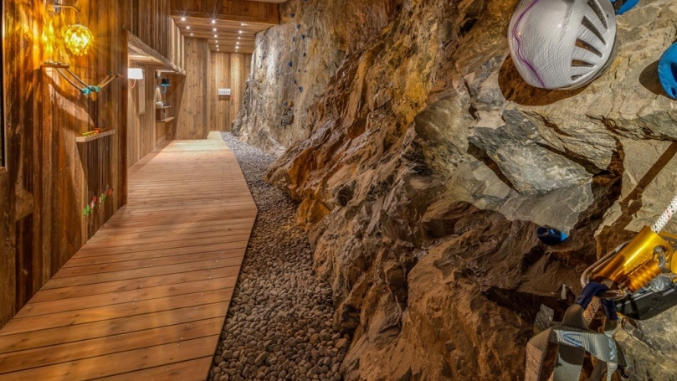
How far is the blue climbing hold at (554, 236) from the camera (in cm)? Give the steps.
Edges: (536, 229), (566, 239)
Real span ≈ 13.0 cm
Span in pixels = √((566 - 536)² + (239 - 229)²) = 32 px
Focal length ≈ 360 px
Depth = focal length · real span / span in pixels = 360 · 13.0 / 32 = 146.2 cm
